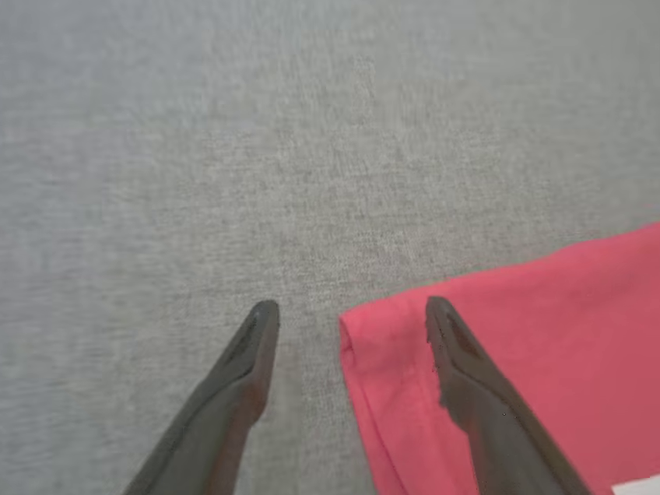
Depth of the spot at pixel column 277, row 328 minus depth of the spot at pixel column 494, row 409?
3.1 centimeters
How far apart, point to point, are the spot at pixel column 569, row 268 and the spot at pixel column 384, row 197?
7.3 centimeters
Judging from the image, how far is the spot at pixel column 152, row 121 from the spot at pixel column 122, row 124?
1.0 centimeters
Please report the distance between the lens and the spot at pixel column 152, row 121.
13.5 centimeters
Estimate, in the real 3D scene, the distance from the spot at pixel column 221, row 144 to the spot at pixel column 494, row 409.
11.7 centimeters
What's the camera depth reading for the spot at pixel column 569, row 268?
13.5 centimeters
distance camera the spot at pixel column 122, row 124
13.3 centimeters
